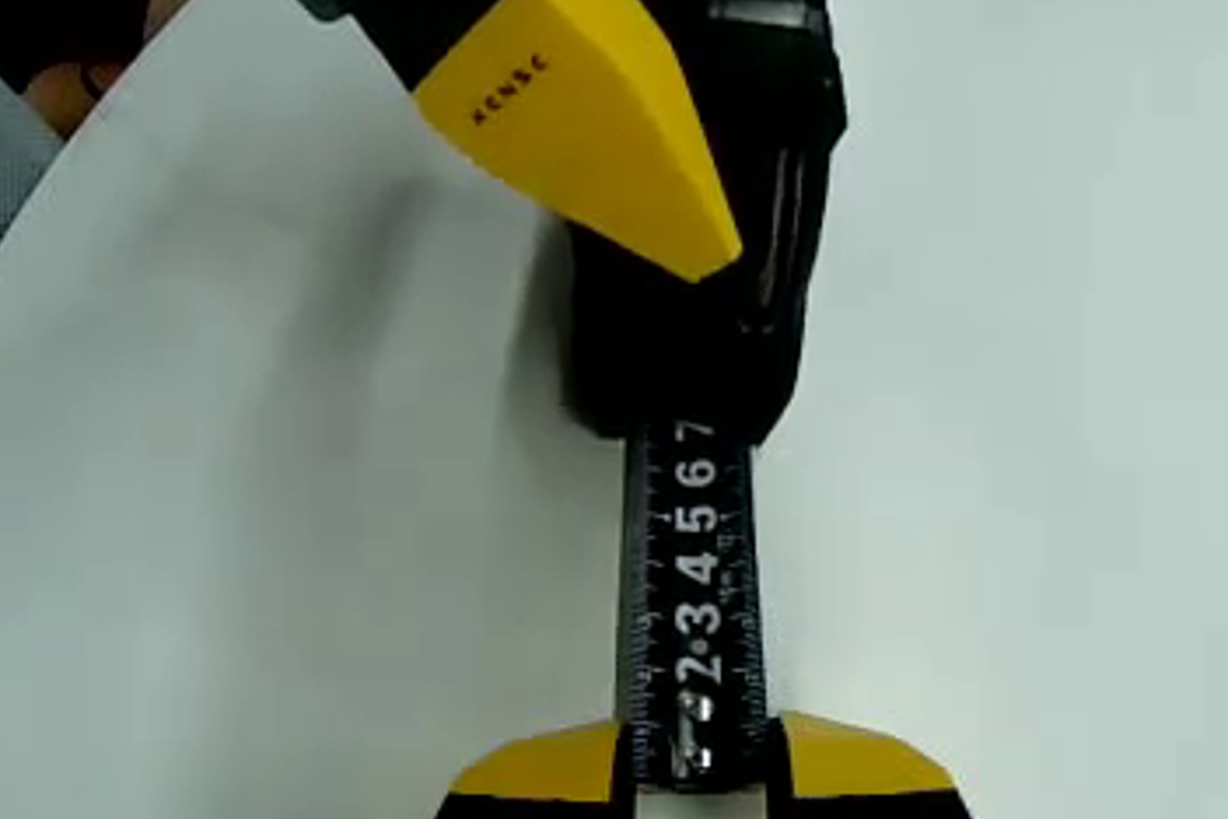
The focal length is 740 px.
Question: Is the tape measure seen at (x=694, y=694) small enough across to fit a 10 millimetres opening?
Answer: No

Question: Can you tell how far the tape measure seen at (x=694, y=694) is from the camera? Answer in mm.
Answer: Roughly 115 millimetres from the viewpoint.

